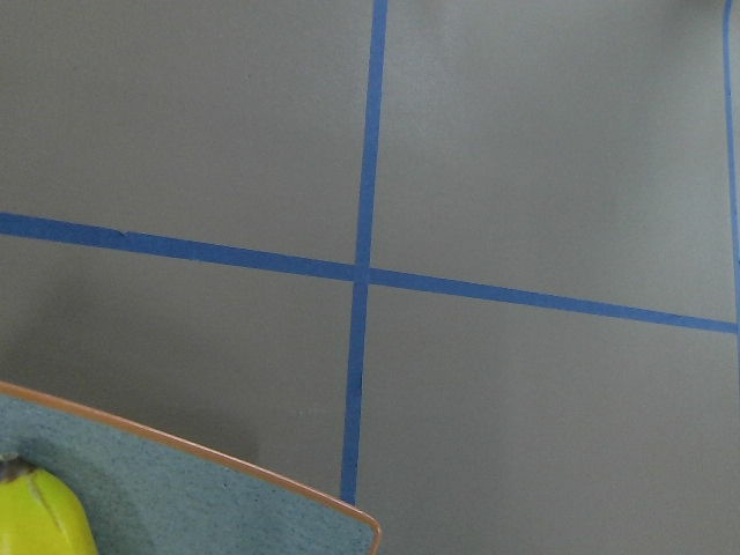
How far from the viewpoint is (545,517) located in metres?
0.376

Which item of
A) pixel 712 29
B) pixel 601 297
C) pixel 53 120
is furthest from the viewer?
pixel 712 29

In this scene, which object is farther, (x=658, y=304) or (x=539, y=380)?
(x=658, y=304)

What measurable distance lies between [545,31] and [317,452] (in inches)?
14.06

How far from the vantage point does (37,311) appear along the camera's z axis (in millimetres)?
249

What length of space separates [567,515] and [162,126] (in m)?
0.369

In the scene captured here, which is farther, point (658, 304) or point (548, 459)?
point (658, 304)

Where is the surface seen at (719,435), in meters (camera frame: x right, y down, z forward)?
(0.313, 0.139, 0.478)

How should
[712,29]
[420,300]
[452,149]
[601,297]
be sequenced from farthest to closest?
[712,29] > [601,297] > [452,149] > [420,300]

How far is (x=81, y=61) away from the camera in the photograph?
267 mm

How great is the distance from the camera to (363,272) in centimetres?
32.9

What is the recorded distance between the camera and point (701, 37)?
52.2 centimetres

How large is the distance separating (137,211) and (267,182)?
72mm

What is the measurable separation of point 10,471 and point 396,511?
0.684 ft

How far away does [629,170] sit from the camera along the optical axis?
45.3 cm

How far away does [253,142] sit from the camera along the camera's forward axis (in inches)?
11.97

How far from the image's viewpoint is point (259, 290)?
0.298 metres

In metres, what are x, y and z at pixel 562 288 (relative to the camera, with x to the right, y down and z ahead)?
(0.145, 0.007, 0.405)

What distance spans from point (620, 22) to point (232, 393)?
445mm

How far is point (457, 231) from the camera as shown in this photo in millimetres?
364

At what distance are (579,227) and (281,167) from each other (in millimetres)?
242

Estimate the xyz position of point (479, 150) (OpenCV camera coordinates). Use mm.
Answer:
(77, -91, 379)

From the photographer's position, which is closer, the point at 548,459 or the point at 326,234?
the point at 326,234
